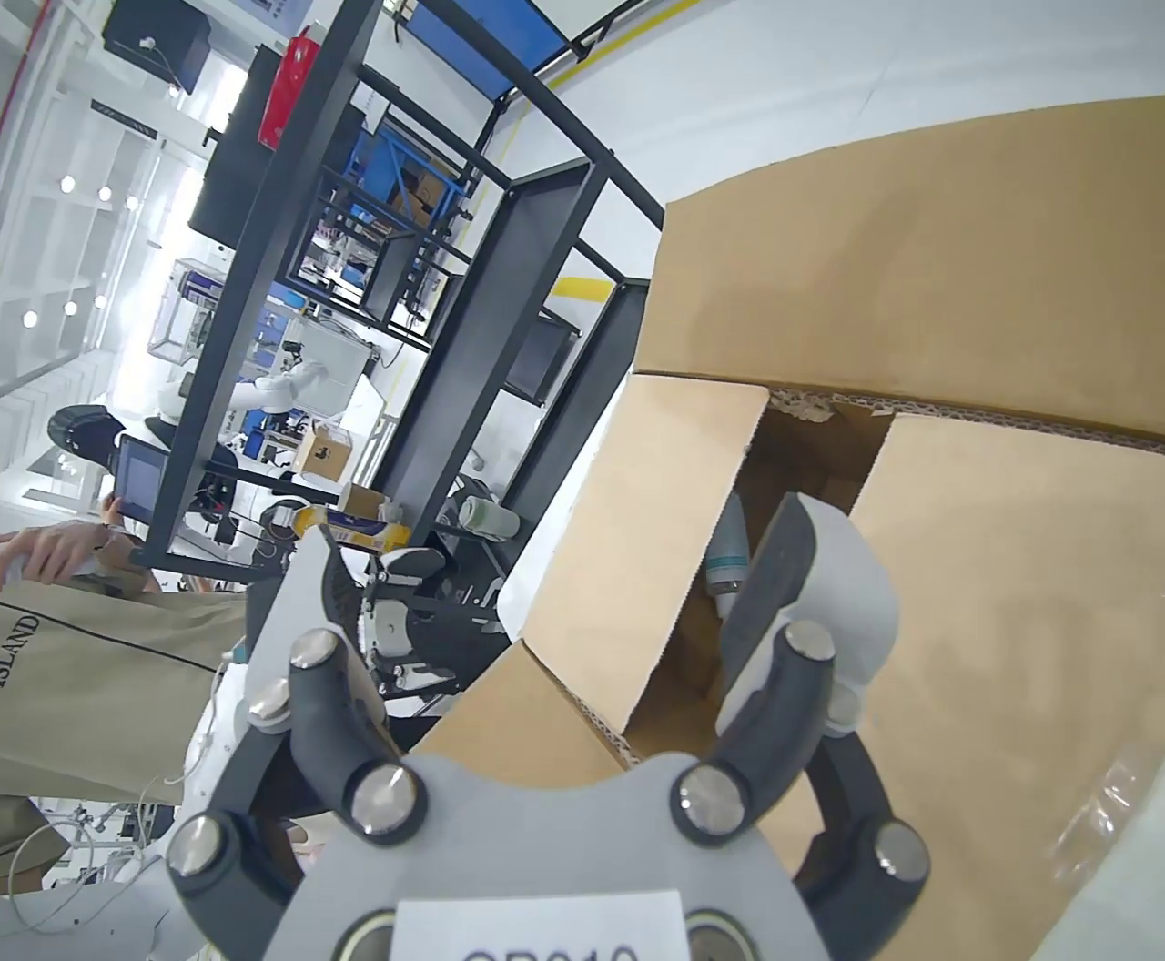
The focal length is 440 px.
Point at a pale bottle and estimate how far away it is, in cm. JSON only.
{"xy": [731, 547], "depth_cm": 36.5}
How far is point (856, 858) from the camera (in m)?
0.063
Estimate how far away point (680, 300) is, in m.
0.299
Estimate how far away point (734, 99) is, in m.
1.547
